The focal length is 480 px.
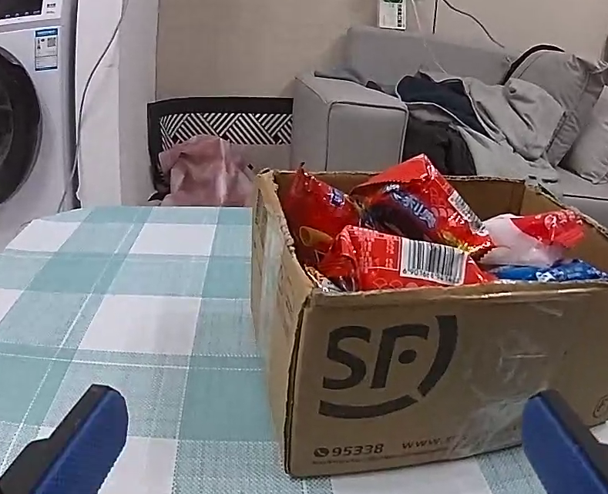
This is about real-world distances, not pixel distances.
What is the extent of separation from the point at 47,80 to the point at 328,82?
1.052 m

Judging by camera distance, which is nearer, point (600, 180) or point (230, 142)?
point (600, 180)

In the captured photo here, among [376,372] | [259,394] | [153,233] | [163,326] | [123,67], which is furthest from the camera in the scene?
[123,67]

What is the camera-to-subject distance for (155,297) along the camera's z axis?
1.457ft

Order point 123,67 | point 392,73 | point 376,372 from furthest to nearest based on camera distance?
point 392,73, point 123,67, point 376,372

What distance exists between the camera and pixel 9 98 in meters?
1.298

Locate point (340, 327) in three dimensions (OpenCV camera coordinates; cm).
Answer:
(1.6, 3.6, 21.0)

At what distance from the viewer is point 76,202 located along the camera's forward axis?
1564mm

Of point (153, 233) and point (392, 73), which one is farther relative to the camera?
point (392, 73)

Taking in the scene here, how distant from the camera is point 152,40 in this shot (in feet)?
6.672

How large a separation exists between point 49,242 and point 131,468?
385 millimetres

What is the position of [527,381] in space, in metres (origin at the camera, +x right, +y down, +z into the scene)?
(0.129, 0.078, 0.245)

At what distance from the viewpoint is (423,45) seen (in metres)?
2.103

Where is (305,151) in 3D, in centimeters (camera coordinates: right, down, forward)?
(0.4, -33.4, 163.8)

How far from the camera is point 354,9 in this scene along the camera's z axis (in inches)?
85.25

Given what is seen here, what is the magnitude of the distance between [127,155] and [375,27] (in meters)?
1.379

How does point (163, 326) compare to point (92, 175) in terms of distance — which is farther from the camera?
point (92, 175)

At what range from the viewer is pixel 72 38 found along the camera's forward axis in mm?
1345

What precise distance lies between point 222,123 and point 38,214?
999mm

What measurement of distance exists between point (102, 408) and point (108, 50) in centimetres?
155.4

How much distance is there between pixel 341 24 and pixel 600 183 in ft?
4.722

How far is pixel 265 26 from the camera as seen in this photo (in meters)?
2.169

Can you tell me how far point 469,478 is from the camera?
26.1 cm
